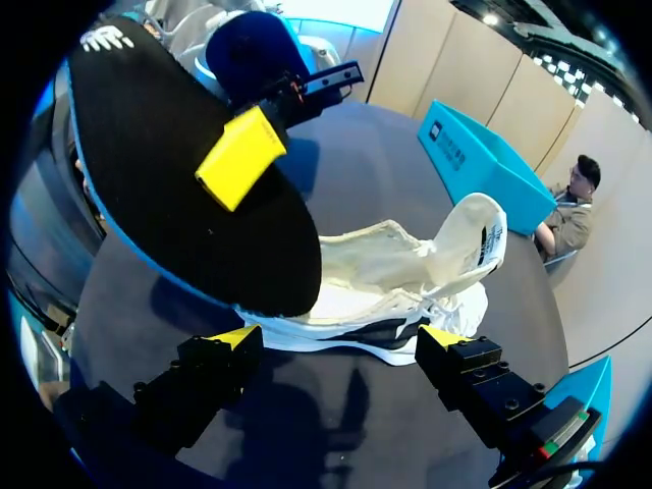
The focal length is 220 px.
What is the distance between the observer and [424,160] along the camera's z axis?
1.611ft

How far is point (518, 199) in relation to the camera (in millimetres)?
336

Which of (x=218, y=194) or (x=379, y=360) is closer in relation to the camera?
(x=218, y=194)

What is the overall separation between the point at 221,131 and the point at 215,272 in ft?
0.198

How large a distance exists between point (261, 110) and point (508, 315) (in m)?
0.419

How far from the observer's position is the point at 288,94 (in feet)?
0.345

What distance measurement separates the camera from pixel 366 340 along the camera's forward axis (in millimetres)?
170

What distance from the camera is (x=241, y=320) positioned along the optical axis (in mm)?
198

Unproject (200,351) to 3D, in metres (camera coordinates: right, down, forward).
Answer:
(-0.055, 0.040, 0.064)

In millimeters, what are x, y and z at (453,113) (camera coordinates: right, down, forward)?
(352, -426, 499)

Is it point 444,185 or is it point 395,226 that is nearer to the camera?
point 395,226

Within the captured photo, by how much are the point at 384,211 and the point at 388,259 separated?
177 millimetres

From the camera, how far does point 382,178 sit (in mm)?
391

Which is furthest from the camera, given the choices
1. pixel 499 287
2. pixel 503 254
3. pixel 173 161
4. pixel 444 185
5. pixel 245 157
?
pixel 444 185

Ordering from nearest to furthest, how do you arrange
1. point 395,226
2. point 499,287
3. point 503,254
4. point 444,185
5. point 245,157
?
point 245,157
point 503,254
point 395,226
point 499,287
point 444,185

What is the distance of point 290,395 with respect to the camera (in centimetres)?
16.8

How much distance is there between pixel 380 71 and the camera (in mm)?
1288

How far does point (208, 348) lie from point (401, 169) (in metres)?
0.463

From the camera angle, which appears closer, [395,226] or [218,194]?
[218,194]

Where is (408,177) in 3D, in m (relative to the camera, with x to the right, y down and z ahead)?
(0.142, -0.153, 0.418)

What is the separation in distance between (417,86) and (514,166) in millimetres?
1608

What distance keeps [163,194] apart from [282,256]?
57mm

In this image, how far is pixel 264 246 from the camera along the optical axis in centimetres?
8.5
